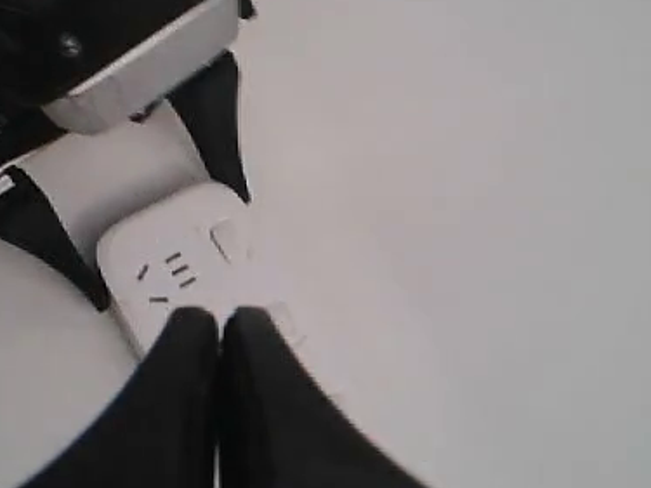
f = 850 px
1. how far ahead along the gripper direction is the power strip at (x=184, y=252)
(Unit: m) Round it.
0.22 metres.
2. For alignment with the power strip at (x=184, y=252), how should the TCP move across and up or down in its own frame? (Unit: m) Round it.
0.01 metres left, 0.08 metres down.
